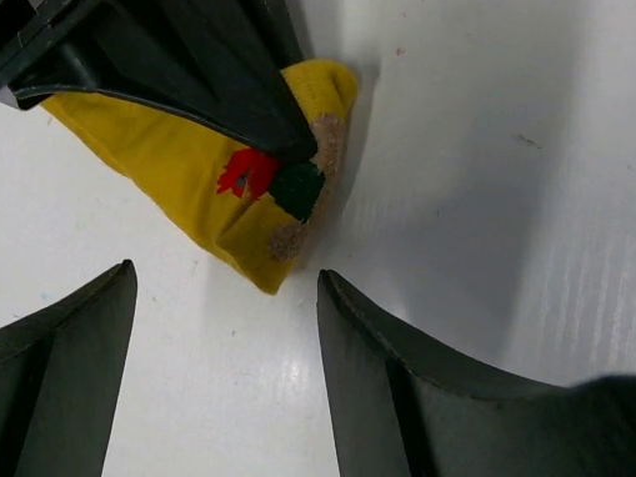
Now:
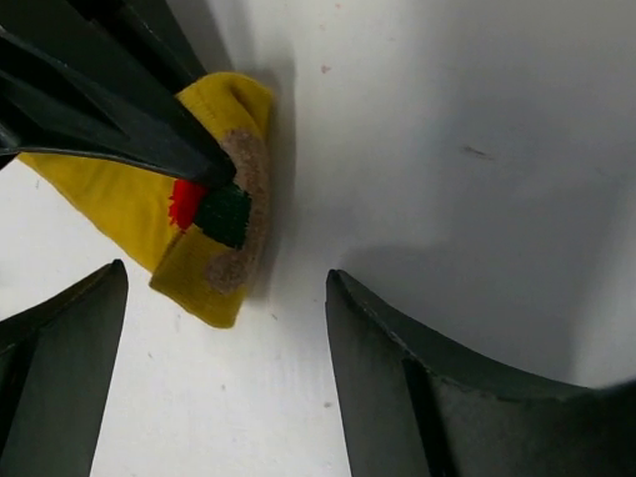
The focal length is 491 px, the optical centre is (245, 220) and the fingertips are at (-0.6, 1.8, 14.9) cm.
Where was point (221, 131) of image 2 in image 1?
[316, 113]
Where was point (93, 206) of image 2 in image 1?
[135, 163]
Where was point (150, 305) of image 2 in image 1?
[165, 248]
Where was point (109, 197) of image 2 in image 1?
[158, 157]
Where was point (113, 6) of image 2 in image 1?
out of view
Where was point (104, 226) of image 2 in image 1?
[145, 184]
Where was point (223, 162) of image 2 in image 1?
[308, 142]
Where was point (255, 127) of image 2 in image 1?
[342, 115]
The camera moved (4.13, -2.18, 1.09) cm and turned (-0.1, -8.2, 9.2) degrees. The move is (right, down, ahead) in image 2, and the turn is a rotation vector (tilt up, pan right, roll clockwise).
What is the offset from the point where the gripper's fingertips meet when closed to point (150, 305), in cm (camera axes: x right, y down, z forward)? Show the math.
Match in image 1: (165, 248)
Lens distortion: small
Corrected for the turn = (165, 248) rotated by (0.1, 8.2, -9.2) degrees = (241, 253)
Shift in x = 241 − 150 = 91 px
Pixels from centre = 241 − 245 = -4 px
Depth = (focal length × move right − pixels from centre × move ahead) / shift = (491 × 4.13 − (-4) × 1.09) / 91 = (2027.83 − (-4.36)) / 91 = 2032.19 / 91 = 22.3 cm
Right of the camera = (x − centre x) × depth / focal length = (150 − 245) × 22.3 / 491 = -4.3 cm
Down from the camera = (y − centre y) × depth / focal length = (305 − 220) × 22.3 / 491 = 3.9 cm
From the fingertips = (right, down, depth) − fingertips = (-4.3, 3.9, 22.3) − (-0.6, 1.8, 14.9) = (-3.7, 2.1, 7.4) cm
Between the fingers? no
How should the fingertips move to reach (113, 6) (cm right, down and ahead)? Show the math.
Match in image 1: out of view, so can't triangulate
Depth ≈ 14.4 cm
Right of the camera = (x − centre x) × depth / focal length = (113 − 245) × 14.4 / 491 = -3.9 cm
Down from the camera = (y − centre y) × depth / focal length = (6 − 220) × 14.4 / 491 = -6.3 cm
From the fingertips = (right, down, depth) − fingertips = (-3.9, -6.3, 14.4) − (-0.6, 1.8, 14.9) = (-3.3, -8.1, -0.5) cm
Between the fingers? no
